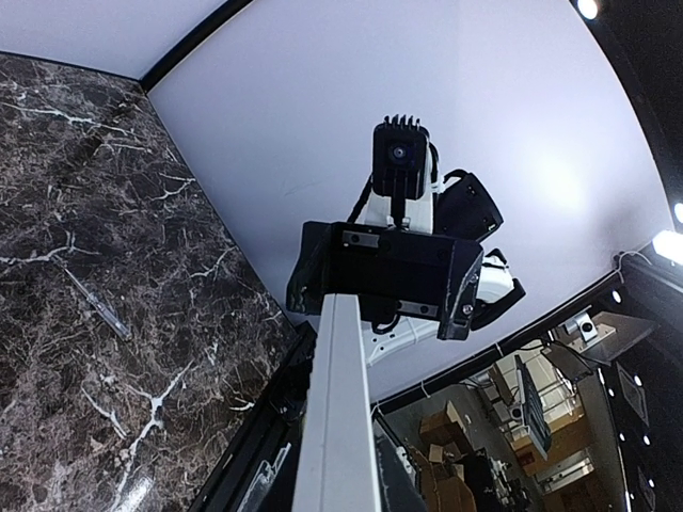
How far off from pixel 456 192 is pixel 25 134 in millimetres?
553

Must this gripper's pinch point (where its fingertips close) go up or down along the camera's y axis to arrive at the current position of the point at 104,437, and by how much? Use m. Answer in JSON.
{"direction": "down", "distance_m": 0.131}

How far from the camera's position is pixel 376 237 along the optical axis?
24.9 cm

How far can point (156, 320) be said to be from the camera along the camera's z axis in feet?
1.492

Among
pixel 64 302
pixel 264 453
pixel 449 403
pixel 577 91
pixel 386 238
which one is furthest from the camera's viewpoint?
pixel 449 403

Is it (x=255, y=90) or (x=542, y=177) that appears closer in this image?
(x=542, y=177)

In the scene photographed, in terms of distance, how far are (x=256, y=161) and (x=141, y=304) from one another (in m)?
0.452

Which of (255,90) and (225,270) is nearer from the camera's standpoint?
(225,270)

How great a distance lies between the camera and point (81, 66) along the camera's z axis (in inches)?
21.10

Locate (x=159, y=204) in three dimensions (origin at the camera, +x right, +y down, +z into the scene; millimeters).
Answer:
(-305, -93, 592)

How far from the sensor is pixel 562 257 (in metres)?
0.701

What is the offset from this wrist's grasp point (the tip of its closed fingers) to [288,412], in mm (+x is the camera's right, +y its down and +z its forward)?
(-77, 207, 486)

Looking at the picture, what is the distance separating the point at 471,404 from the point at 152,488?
4.487 m

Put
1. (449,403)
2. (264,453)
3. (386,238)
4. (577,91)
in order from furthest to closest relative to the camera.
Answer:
(449,403) > (577,91) > (264,453) > (386,238)

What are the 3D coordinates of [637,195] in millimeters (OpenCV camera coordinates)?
(698, -141, 627)

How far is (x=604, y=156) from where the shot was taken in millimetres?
630

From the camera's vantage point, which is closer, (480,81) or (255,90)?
(480,81)

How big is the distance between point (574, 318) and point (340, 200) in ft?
1.994

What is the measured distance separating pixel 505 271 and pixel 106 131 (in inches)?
27.76

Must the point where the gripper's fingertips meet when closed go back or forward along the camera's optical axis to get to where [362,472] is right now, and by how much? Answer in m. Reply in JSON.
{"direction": "back", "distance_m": 0.033}

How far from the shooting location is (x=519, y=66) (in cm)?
63.1

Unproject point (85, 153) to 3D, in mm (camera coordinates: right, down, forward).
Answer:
(-387, -163, 468)

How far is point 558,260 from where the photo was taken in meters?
0.704

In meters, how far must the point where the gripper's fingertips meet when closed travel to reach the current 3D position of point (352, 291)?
0.173

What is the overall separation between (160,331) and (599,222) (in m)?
0.872

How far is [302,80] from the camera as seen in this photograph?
0.731 m

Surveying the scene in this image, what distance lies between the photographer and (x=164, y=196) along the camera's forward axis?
61.7 cm
